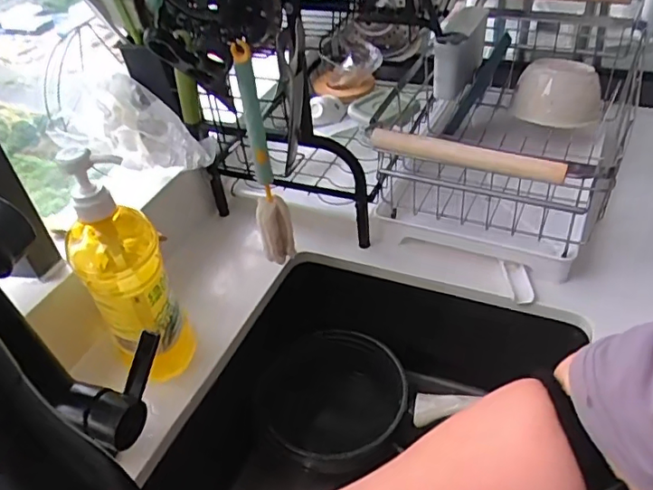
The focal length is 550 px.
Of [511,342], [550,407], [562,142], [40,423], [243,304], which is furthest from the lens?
[243,304]

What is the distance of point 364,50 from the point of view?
975 mm

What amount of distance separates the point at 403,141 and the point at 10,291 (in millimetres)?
430

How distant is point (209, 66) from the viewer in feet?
1.693

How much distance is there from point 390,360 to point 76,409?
414mm

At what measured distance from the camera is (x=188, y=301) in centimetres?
86.3

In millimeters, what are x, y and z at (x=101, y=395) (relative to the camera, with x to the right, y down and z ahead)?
(-189, 127, 462)

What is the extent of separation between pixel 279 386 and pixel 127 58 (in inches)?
21.47

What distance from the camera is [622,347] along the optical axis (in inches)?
11.81

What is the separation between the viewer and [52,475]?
19.8cm

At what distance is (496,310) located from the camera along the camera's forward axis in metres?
0.657

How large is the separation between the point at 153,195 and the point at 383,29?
1.628 ft

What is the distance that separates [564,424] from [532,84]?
0.602m

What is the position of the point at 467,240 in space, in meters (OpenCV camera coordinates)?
(0.168, -0.006, 0.655)

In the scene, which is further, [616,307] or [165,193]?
[165,193]

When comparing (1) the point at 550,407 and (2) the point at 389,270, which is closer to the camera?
(1) the point at 550,407

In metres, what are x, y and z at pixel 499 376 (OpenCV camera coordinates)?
(0.227, 0.172, 0.718)

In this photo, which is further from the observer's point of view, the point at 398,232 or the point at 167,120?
the point at 398,232

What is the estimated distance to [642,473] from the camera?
0.927 feet

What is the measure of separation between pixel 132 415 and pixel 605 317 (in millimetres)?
496

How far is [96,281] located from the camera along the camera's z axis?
1.635ft

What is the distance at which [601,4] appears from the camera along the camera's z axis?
871 millimetres

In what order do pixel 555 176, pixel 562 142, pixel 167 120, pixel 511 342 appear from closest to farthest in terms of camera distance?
pixel 555 176 → pixel 167 120 → pixel 511 342 → pixel 562 142
